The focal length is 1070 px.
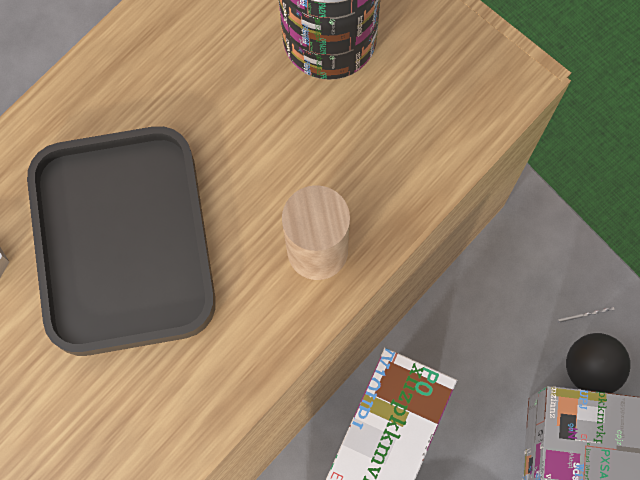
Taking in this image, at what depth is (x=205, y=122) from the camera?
0.741 meters

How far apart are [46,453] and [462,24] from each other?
405 millimetres

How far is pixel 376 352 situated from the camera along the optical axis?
100.5 centimetres

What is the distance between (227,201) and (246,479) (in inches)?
11.34

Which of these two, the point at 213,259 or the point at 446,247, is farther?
the point at 446,247

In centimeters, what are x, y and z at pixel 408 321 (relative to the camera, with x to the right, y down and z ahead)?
(8.3, 7.7, 101.2)

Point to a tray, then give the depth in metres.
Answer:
(120, 241), 0.716 metres

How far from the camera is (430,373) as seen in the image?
0.779 metres

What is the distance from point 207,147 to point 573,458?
40.6 centimetres

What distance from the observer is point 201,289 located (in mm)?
707

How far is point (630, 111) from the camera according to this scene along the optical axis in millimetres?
1950

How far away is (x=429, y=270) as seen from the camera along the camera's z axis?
0.895 metres

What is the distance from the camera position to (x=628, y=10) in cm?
200.1

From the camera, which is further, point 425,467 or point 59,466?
point 425,467

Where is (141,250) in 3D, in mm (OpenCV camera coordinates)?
(-119, 7, 715)

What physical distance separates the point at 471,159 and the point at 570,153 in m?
1.252

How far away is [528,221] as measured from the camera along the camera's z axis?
1.036 m
